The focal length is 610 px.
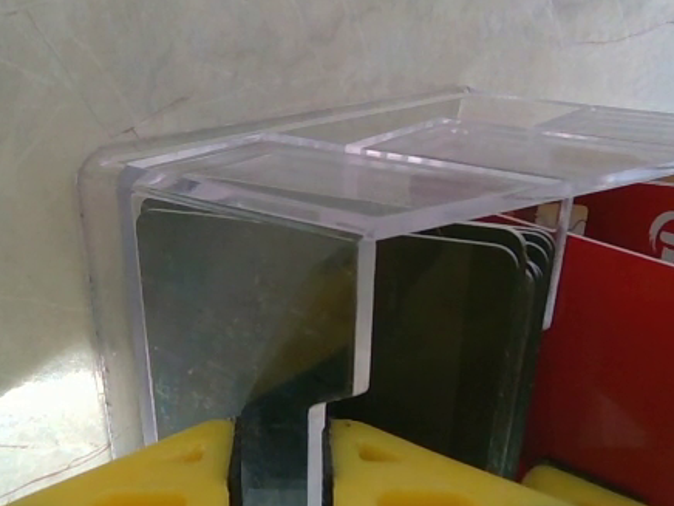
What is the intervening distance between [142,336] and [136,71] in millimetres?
44

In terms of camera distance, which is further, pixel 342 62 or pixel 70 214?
pixel 342 62

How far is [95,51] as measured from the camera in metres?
0.086

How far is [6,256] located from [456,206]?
66 mm

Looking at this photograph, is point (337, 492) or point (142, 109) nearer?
point (337, 492)

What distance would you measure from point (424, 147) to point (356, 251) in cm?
4.6

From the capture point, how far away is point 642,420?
0.110 m

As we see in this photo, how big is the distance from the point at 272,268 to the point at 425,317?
22 millimetres

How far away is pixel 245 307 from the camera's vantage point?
3.61 inches

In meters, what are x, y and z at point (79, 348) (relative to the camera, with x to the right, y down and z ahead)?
(-0.044, 0.016, 0.100)

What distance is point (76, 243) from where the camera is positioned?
0.307ft

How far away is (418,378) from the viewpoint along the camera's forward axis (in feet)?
0.290

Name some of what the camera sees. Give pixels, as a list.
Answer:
- clear box (300, 169)

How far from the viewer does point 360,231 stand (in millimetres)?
79

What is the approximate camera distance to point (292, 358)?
91 mm

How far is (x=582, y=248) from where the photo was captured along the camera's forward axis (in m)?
0.104

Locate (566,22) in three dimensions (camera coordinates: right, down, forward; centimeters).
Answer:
(6.2, -6.2, 16.7)

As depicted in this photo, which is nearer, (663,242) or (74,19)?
(74,19)
